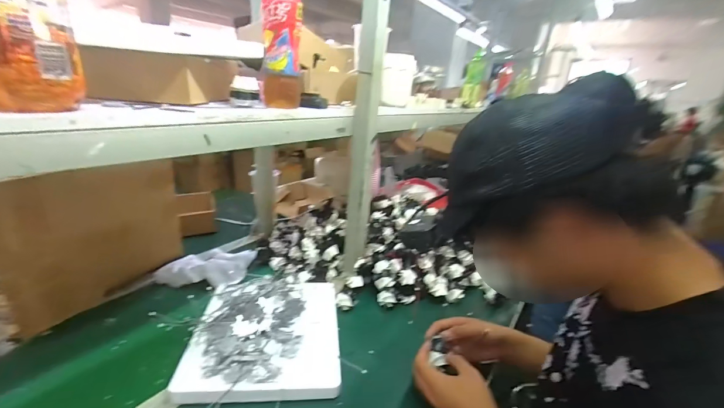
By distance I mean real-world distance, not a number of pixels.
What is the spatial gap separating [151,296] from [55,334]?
0.523 ft

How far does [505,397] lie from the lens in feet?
2.067

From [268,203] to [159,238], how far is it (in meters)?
0.295

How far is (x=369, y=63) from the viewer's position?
67.2 cm

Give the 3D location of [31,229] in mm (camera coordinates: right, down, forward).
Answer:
(-571, 44, 573)

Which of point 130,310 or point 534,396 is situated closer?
point 534,396

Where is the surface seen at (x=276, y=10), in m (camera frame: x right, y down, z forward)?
(-0.135, -0.307, 0.526)

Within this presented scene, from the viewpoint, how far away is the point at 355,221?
0.790 metres

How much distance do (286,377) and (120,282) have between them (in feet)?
1.602

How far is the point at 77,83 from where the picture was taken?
348mm

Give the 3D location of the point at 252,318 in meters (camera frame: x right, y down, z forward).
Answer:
(-0.187, 0.194, 0.563)

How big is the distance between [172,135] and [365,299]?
51.8cm

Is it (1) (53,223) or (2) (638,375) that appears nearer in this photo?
(2) (638,375)

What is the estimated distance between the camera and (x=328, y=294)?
0.710m

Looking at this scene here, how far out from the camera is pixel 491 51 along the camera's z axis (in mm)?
2488

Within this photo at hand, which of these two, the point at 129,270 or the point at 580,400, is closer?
the point at 580,400

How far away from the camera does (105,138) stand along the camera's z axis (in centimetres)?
37.0

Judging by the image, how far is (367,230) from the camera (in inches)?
32.77

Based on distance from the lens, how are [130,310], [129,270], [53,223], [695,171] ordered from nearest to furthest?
[53,223]
[130,310]
[129,270]
[695,171]

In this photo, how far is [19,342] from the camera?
0.571 meters

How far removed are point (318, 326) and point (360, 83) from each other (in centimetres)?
49.5

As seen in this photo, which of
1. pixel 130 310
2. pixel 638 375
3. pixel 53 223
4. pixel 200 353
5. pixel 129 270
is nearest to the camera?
pixel 638 375

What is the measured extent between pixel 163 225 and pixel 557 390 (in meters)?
0.880
